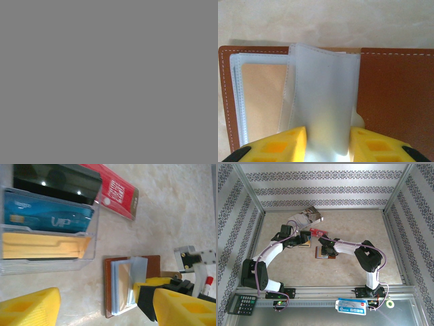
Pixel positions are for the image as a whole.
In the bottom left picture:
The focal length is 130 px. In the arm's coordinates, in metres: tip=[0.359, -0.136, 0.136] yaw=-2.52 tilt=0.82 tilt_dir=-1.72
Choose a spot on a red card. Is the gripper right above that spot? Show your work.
Red card: pixel (118, 194)
Going straight down, the gripper lands at: (56, 276)
Error right in the picture ~ 0.104 m
Error up in the picture ~ 0.149 m
Picture right, in the arm's axes = (cos(yaw), sin(yaw)) = (cos(-2.52), sin(-2.52)) = (-0.813, -0.582)
Picture up, in the arm's axes = (-sin(yaw), cos(yaw)) = (0.582, -0.813)
Move = error right * picture right + error up * picture up = 0.104 * (-0.813, -0.582) + 0.149 * (0.582, -0.813) = (0.002, -0.182) m
Goal = tip + move = (0.359, -0.136) + (0.002, -0.182) = (0.361, -0.318) m
Length of the move = sqrt(0.002**2 + (-0.182)**2) = 0.182 m
Lined up (within 0.02 m)? 0.182 >= 0.02, so no
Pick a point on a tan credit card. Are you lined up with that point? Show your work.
Tan credit card: pixel (123, 280)
Going straight down, the gripper lands at: (56, 276)
Error right in the picture ~ 0.119 m
Error up in the picture ~ -0.015 m
Picture right, in the arm's axes = (cos(yaw), sin(yaw)) = (cos(-2.52), sin(-2.52)) = (-0.813, -0.582)
Picture up, in the arm's axes = (-sin(yaw), cos(yaw)) = (0.582, -0.813)
Move = error right * picture right + error up * picture up = 0.119 * (-0.813, -0.582) + (-0.015) * (0.582, -0.813) = (-0.105, -0.057) m
Goal = tip + move = (0.359, -0.136) + (-0.105, -0.057) = (0.254, -0.193) m
Length of the move = sqrt((-0.105)**2 + (-0.057)**2) = 0.119 m
Lined up (within 0.02 m)? 0.119 >= 0.02, so no
